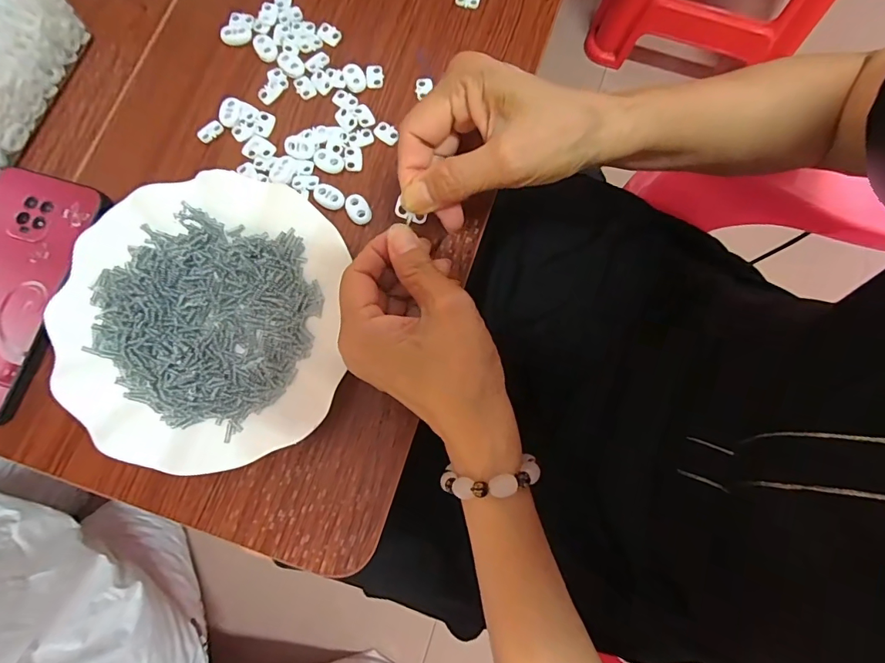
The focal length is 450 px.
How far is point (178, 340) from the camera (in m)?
0.275
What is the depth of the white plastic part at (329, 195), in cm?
31.4
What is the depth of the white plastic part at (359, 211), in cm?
31.4
